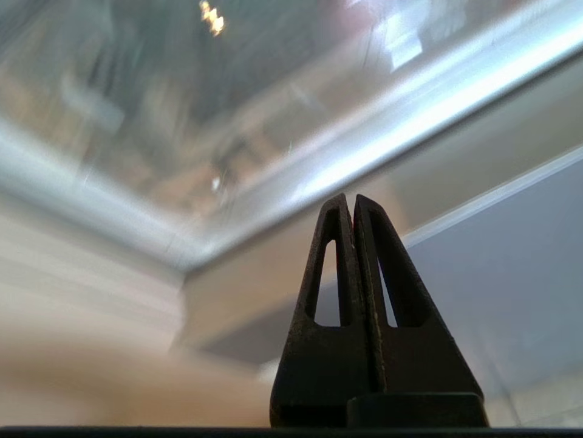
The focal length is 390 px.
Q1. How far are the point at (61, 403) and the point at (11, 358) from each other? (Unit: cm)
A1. Approximately 14.4 cm.

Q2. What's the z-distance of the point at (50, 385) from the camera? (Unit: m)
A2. Depth: 0.484 m.

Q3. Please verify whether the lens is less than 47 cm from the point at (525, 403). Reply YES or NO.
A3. NO

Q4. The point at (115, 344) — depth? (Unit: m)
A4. Around 0.444 m.

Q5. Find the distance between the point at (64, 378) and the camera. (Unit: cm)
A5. 47.8 cm from the camera.

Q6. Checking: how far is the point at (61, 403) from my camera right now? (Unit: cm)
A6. I'd estimate 52.7 cm.

